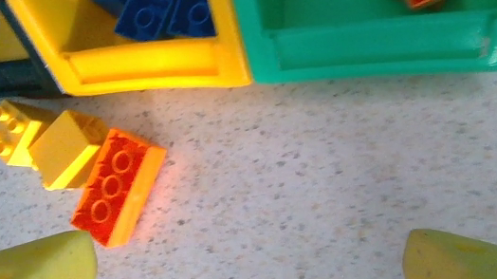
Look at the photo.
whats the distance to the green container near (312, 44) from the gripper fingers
10.9 cm
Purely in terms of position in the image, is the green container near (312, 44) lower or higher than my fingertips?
higher
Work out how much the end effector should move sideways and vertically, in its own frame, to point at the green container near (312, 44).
right 3.1 cm, up 2.4 cm
